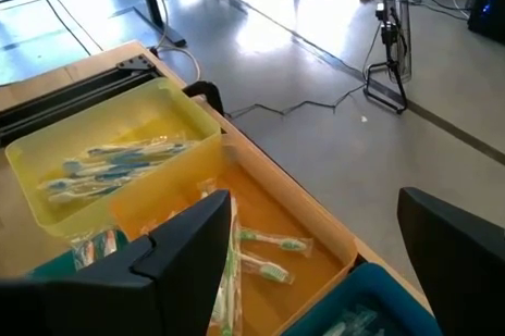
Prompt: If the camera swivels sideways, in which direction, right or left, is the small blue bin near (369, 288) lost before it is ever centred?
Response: left

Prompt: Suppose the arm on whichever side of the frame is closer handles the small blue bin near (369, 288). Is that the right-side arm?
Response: yes

